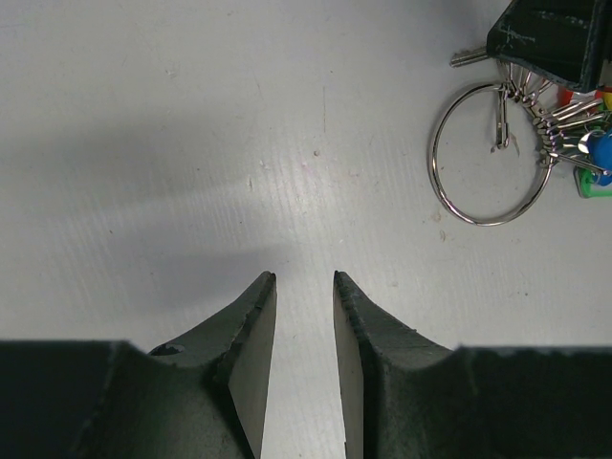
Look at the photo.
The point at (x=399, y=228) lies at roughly 218 mm from the camera.
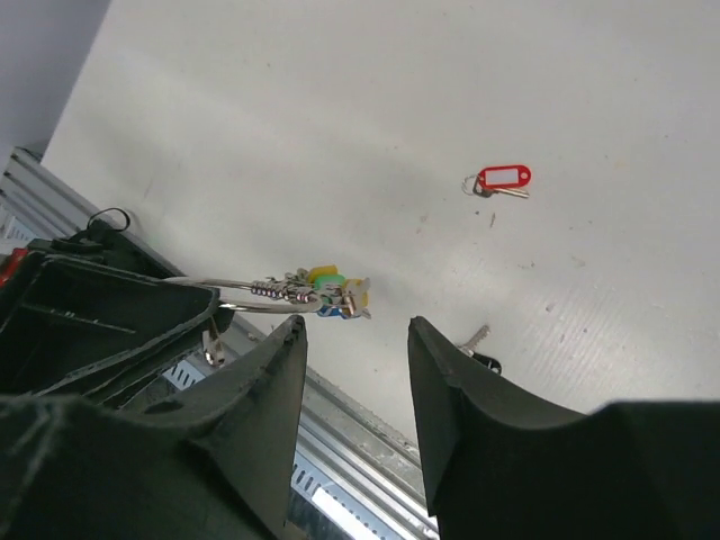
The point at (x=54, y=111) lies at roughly 681 mm from the camera.
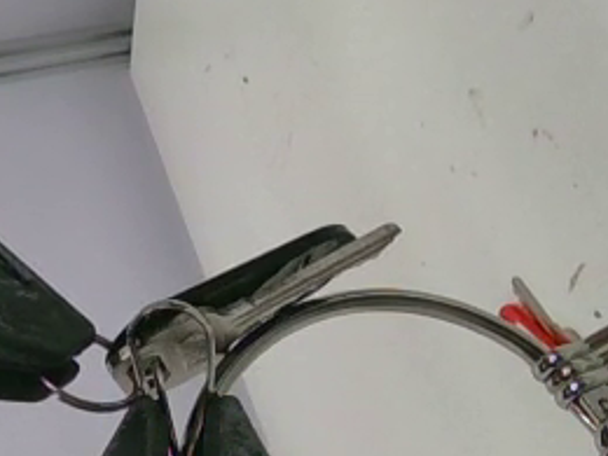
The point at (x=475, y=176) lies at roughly 407 mm from the camera.
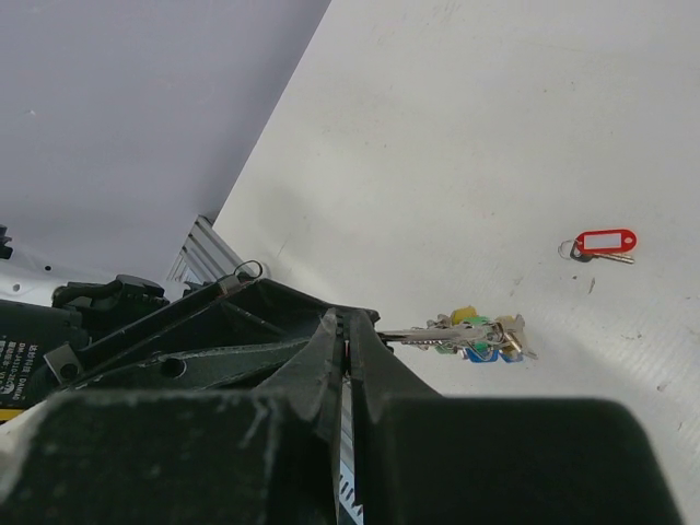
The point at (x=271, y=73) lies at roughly 799 mm from the camera.
